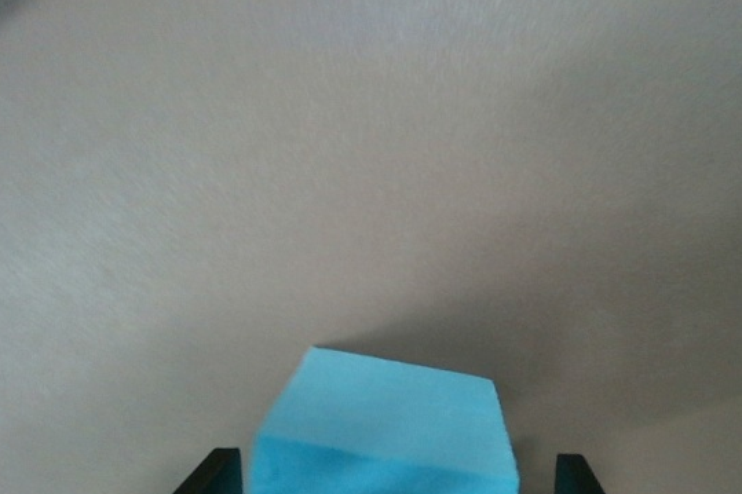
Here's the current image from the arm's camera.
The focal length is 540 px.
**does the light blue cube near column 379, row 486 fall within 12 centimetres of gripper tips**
yes

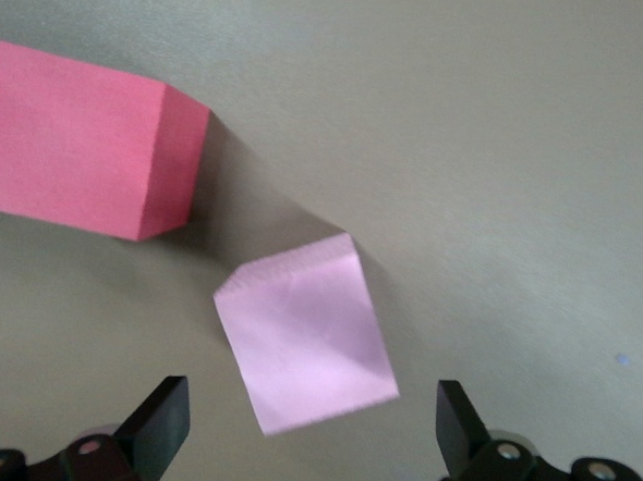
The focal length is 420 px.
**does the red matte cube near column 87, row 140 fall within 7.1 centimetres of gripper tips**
no

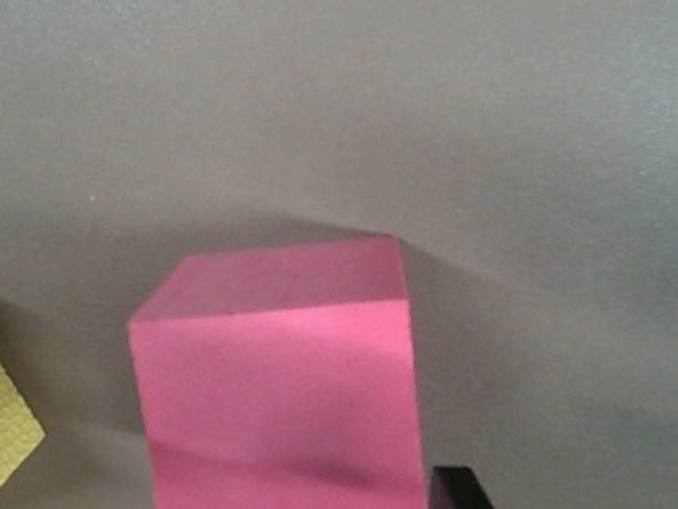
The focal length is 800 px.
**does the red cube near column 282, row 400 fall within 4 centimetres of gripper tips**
yes

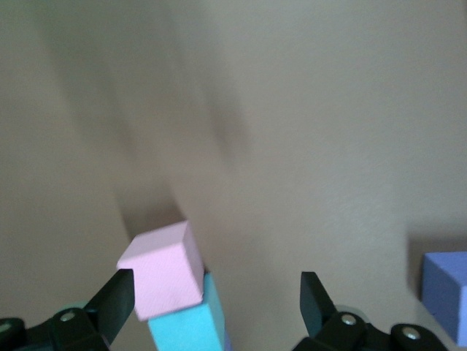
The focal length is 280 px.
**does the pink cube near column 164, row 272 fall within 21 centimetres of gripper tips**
yes

